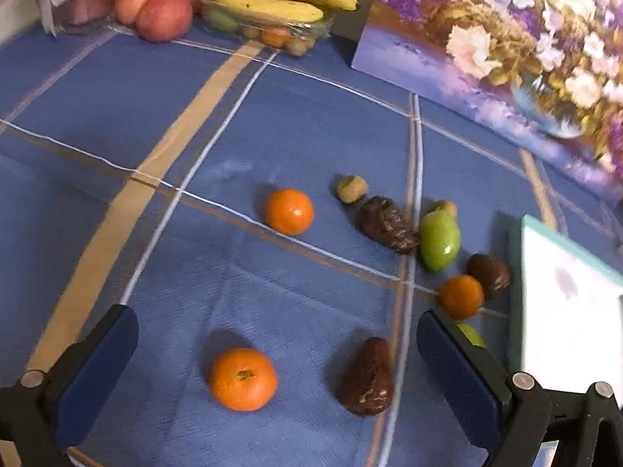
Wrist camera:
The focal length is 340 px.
When shrinking the frame from the left edge only, which survives the crop longest, the orange seen at column 289, row 207 or the flower painting seen at column 507, row 12? The flower painting.
If the column index for the orange seen at column 289, row 207 were accidentally copied from the flower painting seen at column 507, row 12, would it be too small or too large, with columns numbered left to right? Too large.
Treating the picture as a map oriented with south at the top, which is further south: the orange seen at column 289, row 207 or the flower painting seen at column 507, row 12? The flower painting.
